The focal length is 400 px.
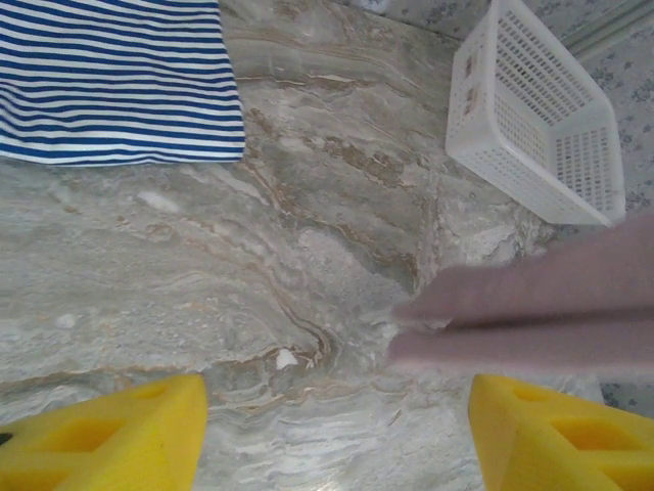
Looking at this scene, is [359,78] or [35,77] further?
[359,78]

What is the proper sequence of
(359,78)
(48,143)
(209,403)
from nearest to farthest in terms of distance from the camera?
1. (48,143)
2. (209,403)
3. (359,78)

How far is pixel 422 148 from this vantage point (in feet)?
1.79

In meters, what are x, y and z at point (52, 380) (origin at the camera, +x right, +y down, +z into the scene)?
(-0.193, 0.092, 0.273)

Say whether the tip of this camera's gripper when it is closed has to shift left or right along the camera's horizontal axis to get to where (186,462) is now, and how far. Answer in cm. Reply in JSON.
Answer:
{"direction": "left", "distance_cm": 3.2}

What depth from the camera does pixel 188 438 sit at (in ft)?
0.27

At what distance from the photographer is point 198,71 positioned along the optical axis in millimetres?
350

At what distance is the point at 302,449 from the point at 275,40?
0.42 m

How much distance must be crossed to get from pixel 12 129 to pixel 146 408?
275 mm

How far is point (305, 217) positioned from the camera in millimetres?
416

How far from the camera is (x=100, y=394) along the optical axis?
0.29m

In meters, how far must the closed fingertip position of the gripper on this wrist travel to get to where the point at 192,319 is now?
0.27

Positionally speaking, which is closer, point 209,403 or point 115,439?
point 115,439

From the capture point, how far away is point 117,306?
0.998 feet

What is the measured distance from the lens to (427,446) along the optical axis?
44.7 cm

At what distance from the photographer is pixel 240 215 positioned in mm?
376

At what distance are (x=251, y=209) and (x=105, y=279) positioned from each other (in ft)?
0.46

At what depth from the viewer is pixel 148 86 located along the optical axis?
32.3cm

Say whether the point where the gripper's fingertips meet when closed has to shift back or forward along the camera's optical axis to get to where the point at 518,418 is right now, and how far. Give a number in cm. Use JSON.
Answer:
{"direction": "back", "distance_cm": 2.4}

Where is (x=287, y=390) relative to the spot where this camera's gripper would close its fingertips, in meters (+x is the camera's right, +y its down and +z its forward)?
(-0.042, 0.097, 0.275)

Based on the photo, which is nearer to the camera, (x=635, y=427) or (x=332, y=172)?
(x=635, y=427)

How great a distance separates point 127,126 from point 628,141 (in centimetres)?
77.8

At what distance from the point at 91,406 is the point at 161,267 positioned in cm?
27.3

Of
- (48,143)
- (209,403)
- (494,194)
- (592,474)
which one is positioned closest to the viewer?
(592,474)

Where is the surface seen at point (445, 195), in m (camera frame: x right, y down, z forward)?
(0.156, -0.069, 0.552)

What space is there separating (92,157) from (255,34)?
0.765 feet

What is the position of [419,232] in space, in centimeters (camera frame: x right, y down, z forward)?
(11.1, -1.7, 50.9)
